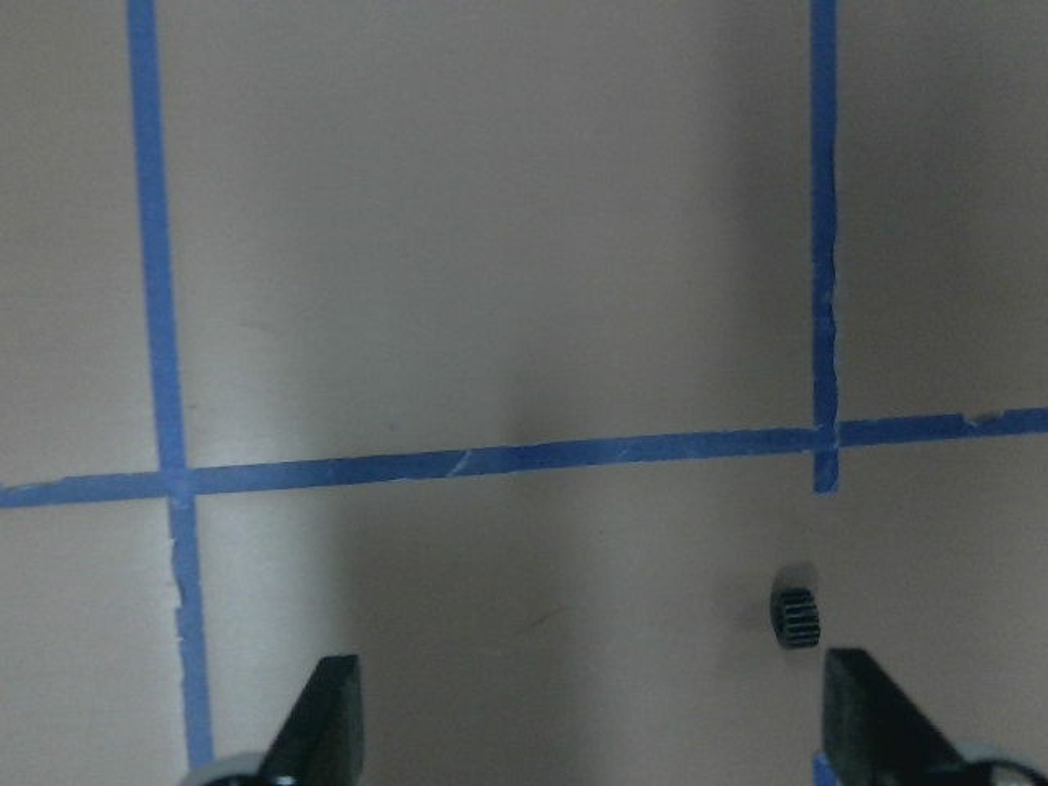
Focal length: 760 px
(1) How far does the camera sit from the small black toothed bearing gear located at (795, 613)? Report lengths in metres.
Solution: about 0.291 metres
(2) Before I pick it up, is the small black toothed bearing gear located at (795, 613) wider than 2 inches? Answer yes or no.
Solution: no
